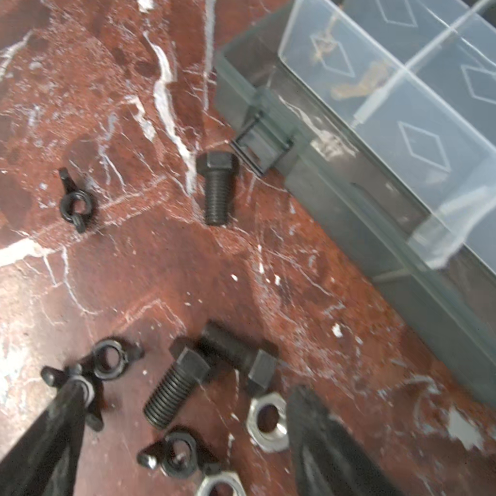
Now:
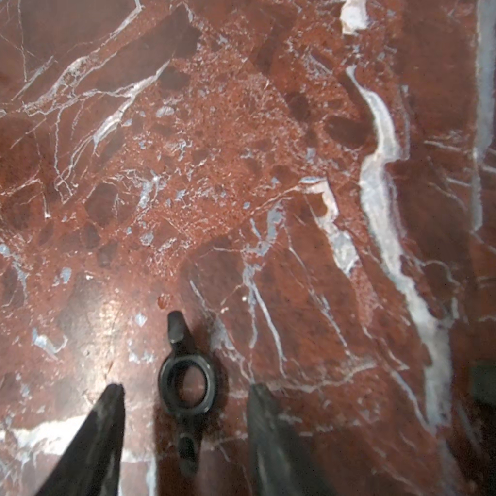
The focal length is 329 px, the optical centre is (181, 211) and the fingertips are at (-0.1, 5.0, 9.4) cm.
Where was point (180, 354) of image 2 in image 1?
[70, 192]
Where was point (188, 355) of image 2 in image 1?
[74, 192]
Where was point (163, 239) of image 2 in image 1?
[49, 141]
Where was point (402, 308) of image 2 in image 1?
[175, 150]
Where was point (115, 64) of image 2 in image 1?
out of view
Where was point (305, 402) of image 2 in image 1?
[136, 200]
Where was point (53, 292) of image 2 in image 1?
out of view
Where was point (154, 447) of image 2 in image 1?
[63, 242]
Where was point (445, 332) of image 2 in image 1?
[193, 156]
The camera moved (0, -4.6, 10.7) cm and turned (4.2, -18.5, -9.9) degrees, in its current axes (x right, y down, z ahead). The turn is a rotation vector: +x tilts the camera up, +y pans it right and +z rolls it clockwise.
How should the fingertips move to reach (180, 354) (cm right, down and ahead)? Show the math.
Same point in image 1: (70, 192)
Lens distortion: small
With the camera's turn undone = (70, 192) rotated by (-4.2, 18.5, 9.9) degrees = (182, 208)
Disparity in y = 208 - 354 = -146 px
Pixels from centre = 208 - 211 = -3 px
Depth = (focal length * move down - pixels from centre * move ahead) / disparity = (329 * (-4.6) - (-3) * 10.7) / (-146) = (-1513.4 - (-32.1)) / (-146) = -1481.3 / (-146) = 10.1 cm
Right of the camera: about 0.0 cm
Down from the camera: about 4.1 cm
From the fingertips = (right, down, depth) - fingertips = (0.0, 4.1, 10.1) - (-0.1, 5.0, 9.4) = (0.1, -0.9, 0.7) cm
Is that point where the fingertips would close? maybe
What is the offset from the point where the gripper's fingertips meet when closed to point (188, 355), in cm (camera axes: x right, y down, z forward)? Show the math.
Same point in image 1: (74, 192)
Lens distortion: small, but non-square pixels can throw off triangulation
Estimated depth: about 10.8 cm
Right of the camera: about 0.2 cm
Down from the camera: about 4.4 cm
From the fingertips = (right, down, depth) - fingertips = (0.2, 4.4, 10.8) - (-0.1, 5.0, 9.4) = (0.3, -0.6, 1.4) cm
Is that point where the fingertips would close? no
